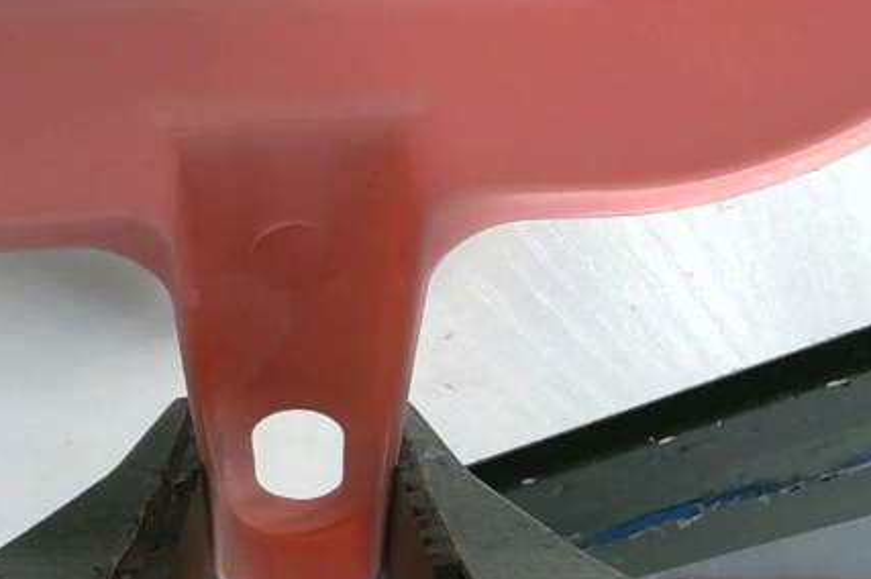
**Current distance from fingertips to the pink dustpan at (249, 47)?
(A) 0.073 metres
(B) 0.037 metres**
A

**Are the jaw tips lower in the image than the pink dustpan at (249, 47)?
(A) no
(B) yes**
B

